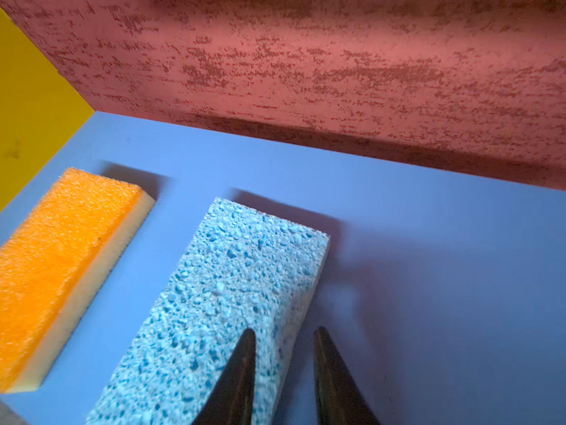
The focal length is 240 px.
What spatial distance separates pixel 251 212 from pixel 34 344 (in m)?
0.128

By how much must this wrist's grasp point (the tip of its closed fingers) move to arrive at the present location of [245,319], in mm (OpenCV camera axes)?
(-16, 0, 20)

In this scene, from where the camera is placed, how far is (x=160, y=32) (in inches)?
11.26

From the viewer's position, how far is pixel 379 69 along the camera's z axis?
243mm

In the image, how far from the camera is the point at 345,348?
0.118 m

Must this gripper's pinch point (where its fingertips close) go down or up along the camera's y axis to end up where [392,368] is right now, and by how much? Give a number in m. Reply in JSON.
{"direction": "down", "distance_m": 0.019}

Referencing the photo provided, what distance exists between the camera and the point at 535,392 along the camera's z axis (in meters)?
0.100

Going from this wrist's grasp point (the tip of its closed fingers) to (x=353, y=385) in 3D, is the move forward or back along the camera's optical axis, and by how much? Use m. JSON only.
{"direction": "back", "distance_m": 0.029}

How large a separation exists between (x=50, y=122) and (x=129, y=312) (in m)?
0.194

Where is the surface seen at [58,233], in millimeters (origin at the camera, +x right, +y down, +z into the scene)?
(-143, 12, 151)

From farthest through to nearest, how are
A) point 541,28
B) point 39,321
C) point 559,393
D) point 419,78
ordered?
1. point 419,78
2. point 541,28
3. point 39,321
4. point 559,393

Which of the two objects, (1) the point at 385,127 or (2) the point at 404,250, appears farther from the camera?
(1) the point at 385,127

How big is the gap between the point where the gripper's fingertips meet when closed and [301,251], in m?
0.044

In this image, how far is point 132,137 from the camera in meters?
0.217

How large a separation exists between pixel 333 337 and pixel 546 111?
0.956 feet

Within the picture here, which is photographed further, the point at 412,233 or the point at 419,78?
the point at 419,78

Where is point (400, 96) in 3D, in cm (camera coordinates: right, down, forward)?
(12.8, -11.9, 26.0)

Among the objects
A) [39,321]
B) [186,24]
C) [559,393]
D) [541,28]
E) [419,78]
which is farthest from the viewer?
[186,24]

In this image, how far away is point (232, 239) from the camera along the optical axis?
0.137 m

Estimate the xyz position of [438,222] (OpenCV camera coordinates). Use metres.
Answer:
(0.090, 0.005, 0.140)

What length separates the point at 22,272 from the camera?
0.141 metres

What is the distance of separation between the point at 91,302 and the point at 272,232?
121mm

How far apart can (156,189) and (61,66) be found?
42.5 cm

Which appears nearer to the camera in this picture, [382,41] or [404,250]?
[404,250]

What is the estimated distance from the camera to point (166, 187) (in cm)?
18.3

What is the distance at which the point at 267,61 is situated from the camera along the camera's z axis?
10.79 inches

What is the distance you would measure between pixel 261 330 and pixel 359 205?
0.296ft
